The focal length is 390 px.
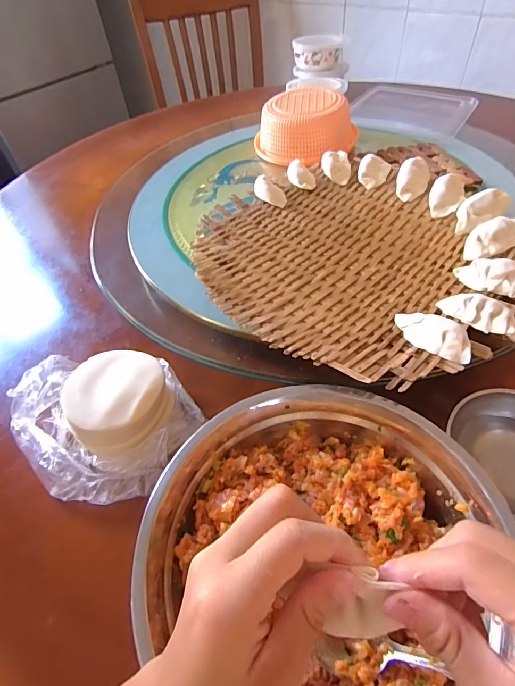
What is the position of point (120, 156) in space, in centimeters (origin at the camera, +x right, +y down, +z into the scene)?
(-28.2, -38.5, 80.9)

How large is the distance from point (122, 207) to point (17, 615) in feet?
1.67

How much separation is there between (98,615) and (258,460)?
164 mm

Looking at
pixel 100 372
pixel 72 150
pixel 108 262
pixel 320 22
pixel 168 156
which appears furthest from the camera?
pixel 320 22

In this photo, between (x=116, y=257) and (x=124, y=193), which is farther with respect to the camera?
(x=124, y=193)

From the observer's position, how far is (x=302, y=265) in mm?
456

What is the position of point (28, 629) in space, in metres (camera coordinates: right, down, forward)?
(-0.171, 0.214, 0.293)

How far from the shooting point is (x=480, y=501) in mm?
276

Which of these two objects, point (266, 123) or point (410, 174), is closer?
point (410, 174)

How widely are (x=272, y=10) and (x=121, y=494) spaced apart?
1680 mm

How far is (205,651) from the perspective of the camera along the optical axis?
14.2 cm

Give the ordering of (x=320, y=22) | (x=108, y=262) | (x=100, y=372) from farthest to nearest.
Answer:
(x=320, y=22)
(x=108, y=262)
(x=100, y=372)

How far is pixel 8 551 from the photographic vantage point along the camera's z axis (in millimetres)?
332

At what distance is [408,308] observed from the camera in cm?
40.4

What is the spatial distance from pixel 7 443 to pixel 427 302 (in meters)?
0.45

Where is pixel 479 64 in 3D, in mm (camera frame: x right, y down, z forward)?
(623, -781, 1102)

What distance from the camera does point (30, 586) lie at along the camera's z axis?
0.31 meters

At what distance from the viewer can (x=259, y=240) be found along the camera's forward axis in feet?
1.61

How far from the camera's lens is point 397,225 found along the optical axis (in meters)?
0.50

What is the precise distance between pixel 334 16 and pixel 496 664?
1618mm

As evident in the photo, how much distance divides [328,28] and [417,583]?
1.61m

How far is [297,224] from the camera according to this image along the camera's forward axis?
0.52 meters

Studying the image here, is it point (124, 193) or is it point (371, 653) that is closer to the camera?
point (371, 653)
